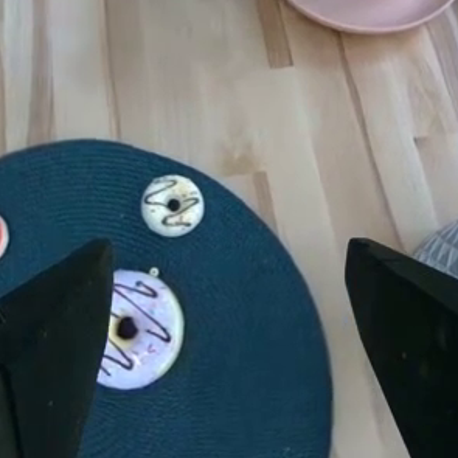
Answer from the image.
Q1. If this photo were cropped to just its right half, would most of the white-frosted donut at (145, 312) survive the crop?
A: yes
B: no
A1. B: no

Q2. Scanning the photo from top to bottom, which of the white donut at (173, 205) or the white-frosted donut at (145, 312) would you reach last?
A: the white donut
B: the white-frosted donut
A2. B: the white-frosted donut

